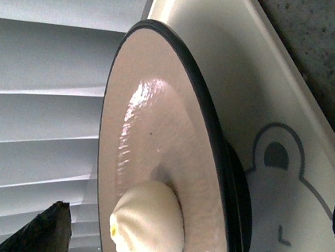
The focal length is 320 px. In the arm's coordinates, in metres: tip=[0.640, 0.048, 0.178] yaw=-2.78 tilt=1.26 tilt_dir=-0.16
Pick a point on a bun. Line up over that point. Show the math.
Bun: pixel (149, 228)
Going straight down, the gripper lands at: (220, 209)
Gap right in the picture: about -0.080 m
Gap up in the picture: about -0.031 m
Picture right, in the arm's axes = (cos(yaw), sin(yaw)) = (cos(-2.78), sin(-2.78)) = (-0.935, -0.354)
Picture up, in the arm's axes = (-sin(yaw), cos(yaw)) = (0.354, -0.935)
Move = gap right * picture right + gap up * picture up = -0.080 * (-0.935, -0.354) + (-0.031) * (0.354, -0.935) = (0.064, 0.057) m
Goal = tip + move = (0.640, 0.048) + (0.064, 0.057) = (0.704, 0.105) m
Length of the move = sqrt(0.064^2 + 0.057^2) = 0.086 m
Lined up before moving (within 0.02 m)? 0.086 >= 0.02, so no
